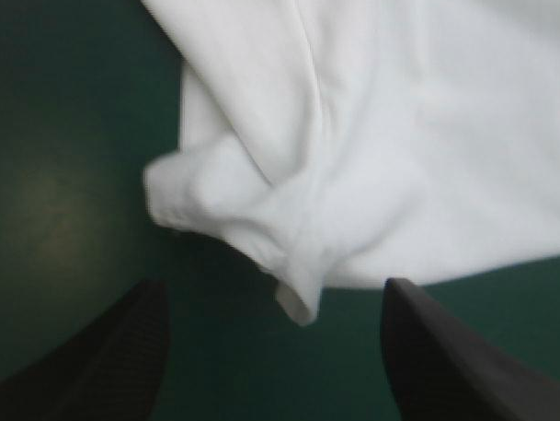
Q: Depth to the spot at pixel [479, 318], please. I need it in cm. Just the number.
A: 22.6
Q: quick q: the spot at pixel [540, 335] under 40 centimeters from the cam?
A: Yes
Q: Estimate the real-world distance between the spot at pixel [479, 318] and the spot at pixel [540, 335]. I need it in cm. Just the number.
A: 3.3
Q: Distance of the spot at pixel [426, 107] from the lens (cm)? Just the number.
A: 20.4
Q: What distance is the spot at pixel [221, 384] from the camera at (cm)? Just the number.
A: 22.4
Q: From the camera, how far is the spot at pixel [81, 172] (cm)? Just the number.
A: 19.9
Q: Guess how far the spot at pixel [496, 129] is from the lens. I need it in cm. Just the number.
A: 20.8
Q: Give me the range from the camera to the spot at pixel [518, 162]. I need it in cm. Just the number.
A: 21.1
